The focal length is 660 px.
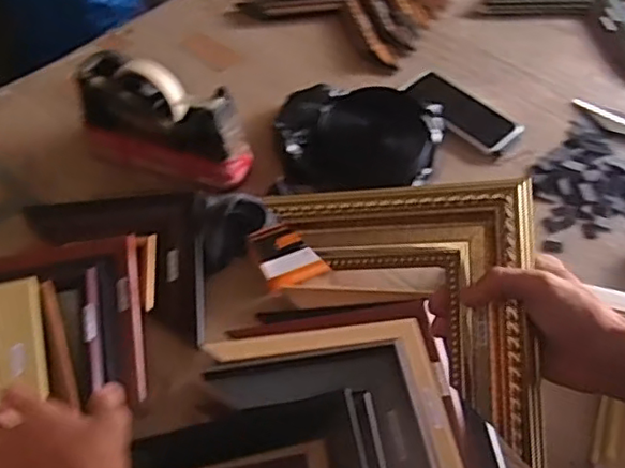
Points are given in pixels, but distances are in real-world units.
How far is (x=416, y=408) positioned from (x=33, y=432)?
314 mm

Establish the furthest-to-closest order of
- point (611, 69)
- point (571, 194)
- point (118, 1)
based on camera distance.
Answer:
point (118, 1) → point (611, 69) → point (571, 194)

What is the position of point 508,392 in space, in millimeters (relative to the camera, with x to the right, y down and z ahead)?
(129, 104, 436)

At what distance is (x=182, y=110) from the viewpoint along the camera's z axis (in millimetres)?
753

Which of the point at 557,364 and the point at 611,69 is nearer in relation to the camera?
the point at 557,364

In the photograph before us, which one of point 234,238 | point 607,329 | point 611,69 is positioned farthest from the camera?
point 611,69

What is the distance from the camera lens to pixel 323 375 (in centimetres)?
61.0

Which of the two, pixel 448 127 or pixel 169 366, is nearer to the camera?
pixel 169 366

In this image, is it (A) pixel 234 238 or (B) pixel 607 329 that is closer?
(B) pixel 607 329

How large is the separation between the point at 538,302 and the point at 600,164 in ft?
1.70

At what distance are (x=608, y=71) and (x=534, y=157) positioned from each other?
247 mm

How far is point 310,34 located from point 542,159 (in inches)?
15.55

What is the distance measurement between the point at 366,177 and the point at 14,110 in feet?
1.55

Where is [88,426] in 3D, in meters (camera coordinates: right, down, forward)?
(-0.151, 0.130, 0.444)

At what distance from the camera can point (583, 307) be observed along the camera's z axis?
419mm

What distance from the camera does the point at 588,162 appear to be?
0.87m

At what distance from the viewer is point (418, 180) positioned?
814mm

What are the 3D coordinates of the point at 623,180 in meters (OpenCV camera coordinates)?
(0.397, -0.068, 0.852)

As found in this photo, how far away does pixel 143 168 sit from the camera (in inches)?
31.98

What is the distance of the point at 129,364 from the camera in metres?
0.64

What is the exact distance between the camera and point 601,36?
1065 millimetres

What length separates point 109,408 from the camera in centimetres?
47.5

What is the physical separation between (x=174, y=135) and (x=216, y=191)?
0.268ft
